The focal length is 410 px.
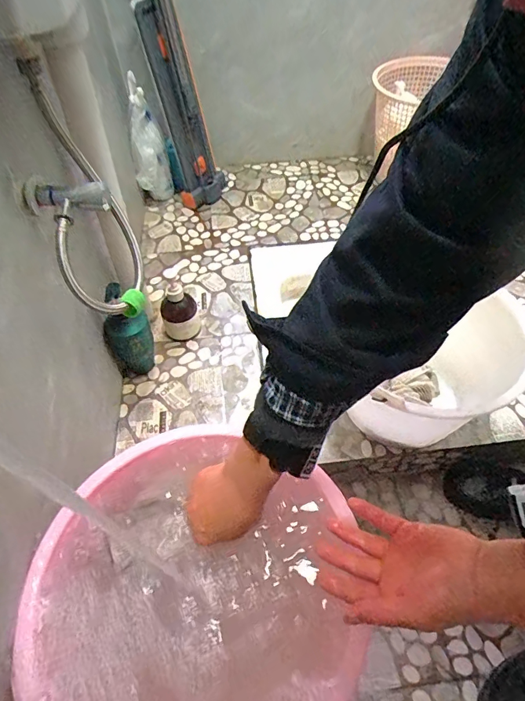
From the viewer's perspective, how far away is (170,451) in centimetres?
49.5

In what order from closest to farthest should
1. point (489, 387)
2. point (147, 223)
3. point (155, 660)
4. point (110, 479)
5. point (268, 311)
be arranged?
point (155, 660)
point (110, 479)
point (489, 387)
point (268, 311)
point (147, 223)

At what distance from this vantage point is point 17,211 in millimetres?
471

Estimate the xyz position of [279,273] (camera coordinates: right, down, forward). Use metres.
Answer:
(0.039, -0.182, 0.981)

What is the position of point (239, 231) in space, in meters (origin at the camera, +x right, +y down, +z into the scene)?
(-0.060, -0.307, 1.067)

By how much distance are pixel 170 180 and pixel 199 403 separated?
0.681 meters

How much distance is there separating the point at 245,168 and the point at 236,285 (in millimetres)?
478

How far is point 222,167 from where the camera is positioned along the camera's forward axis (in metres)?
1.194

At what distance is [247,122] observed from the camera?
1.165 m

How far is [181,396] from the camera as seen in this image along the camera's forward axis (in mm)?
771

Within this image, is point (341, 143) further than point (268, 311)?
Yes

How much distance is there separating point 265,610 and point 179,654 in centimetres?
8.4

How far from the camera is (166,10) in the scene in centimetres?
93.6

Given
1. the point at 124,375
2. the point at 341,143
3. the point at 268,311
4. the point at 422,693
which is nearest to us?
the point at 422,693

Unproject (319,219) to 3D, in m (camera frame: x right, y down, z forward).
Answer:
(0.152, -0.350, 1.103)

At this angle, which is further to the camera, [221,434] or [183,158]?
[183,158]

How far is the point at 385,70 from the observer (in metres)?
1.040

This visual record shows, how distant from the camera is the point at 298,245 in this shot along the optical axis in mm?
1040

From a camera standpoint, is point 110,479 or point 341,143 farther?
point 341,143

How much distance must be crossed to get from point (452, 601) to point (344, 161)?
1.228 metres

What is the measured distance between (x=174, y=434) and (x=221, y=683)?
248 mm

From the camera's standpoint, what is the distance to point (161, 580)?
40.9 cm

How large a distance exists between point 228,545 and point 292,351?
0.226m
